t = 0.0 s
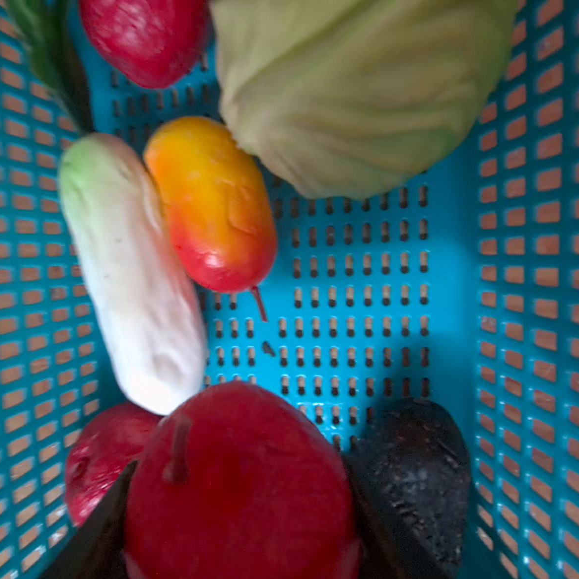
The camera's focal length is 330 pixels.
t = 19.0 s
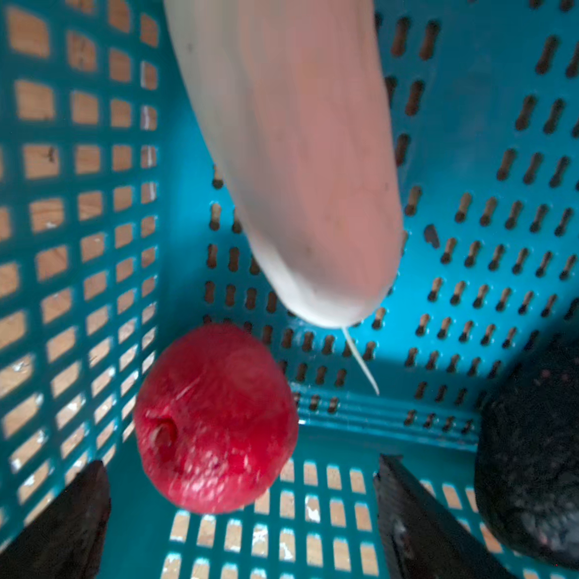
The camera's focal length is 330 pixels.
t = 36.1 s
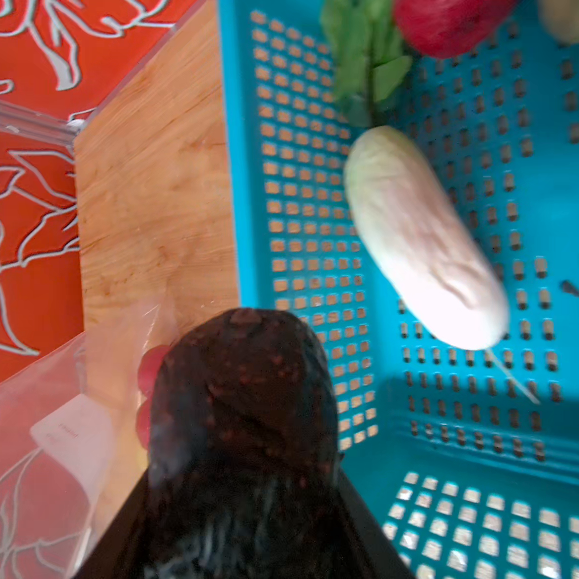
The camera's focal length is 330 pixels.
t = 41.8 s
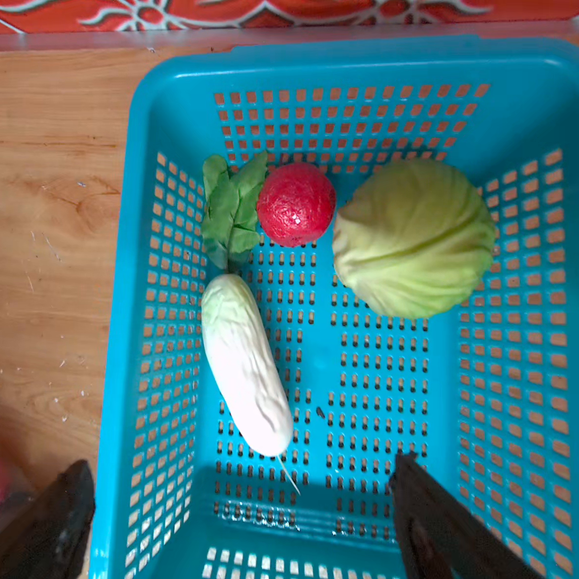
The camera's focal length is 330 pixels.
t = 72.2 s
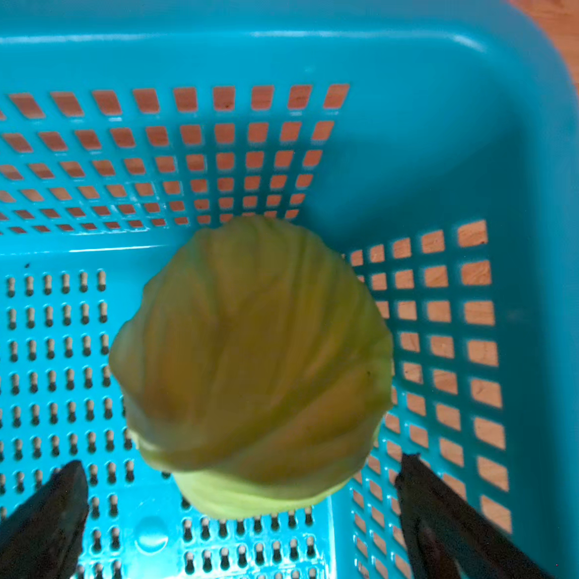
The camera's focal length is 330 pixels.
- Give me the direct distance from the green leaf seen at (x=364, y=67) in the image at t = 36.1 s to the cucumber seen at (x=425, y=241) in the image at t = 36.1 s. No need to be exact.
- 11 cm
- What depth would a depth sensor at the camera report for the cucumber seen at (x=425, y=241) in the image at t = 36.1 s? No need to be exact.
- 17 cm
